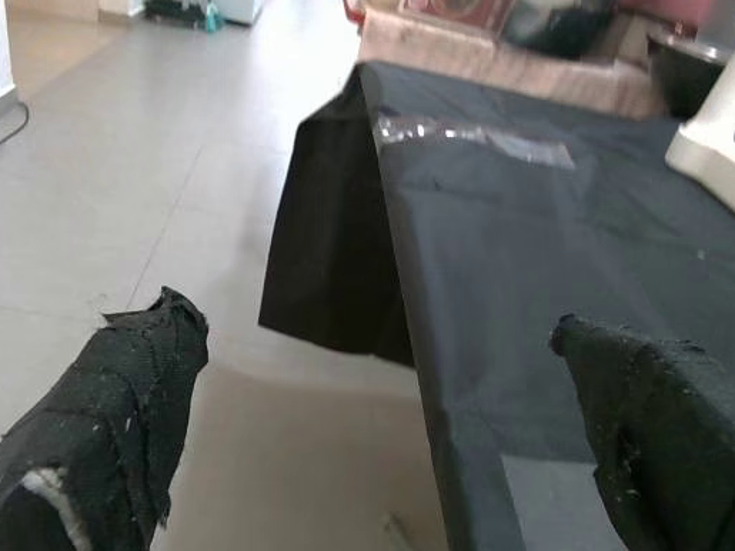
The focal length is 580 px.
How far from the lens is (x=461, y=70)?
101.9 centimetres

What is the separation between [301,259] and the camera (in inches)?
34.61

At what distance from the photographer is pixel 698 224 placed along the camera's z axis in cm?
47.1

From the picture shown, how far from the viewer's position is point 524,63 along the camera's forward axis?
1017 millimetres

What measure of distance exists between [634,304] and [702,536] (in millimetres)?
292

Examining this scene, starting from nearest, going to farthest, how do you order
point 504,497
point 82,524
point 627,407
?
point 82,524 → point 627,407 → point 504,497

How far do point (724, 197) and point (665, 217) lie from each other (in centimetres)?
12.0

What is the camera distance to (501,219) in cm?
38.9

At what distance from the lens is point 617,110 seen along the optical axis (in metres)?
1.07

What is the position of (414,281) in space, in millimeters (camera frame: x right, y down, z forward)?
(25, 4, 314)

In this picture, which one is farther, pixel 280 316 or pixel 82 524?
pixel 280 316

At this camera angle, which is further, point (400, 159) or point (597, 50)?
point (597, 50)

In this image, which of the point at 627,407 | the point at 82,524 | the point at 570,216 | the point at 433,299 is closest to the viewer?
the point at 82,524

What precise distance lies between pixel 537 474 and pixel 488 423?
26 mm

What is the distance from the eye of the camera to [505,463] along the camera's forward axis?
0.713ft

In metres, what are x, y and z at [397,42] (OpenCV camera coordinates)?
(0.052, -0.405, 0.990)

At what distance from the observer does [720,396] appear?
0.07 meters

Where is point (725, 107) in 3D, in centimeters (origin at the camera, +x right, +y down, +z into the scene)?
(35.5, -16.6, 57.5)

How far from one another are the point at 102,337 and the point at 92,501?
2.6cm

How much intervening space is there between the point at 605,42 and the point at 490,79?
250 mm

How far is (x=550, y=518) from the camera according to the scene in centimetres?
20.1

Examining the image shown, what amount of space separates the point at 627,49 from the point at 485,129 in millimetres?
747

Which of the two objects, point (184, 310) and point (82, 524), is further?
point (184, 310)
